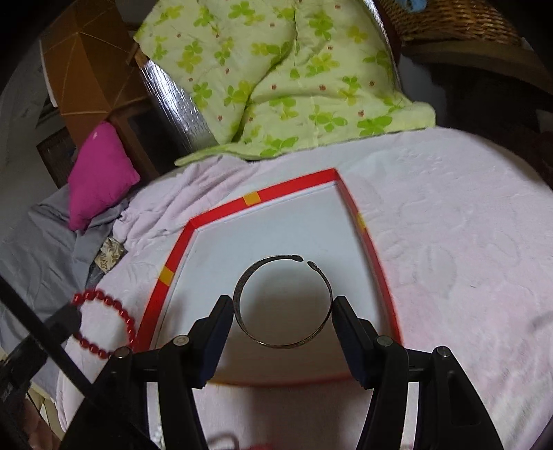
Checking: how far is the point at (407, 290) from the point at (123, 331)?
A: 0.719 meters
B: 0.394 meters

B

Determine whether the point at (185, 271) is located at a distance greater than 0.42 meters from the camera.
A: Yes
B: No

B

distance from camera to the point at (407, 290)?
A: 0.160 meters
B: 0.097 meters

A

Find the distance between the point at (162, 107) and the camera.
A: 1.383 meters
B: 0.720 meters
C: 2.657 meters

B

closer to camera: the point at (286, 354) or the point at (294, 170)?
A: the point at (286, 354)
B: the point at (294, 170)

A

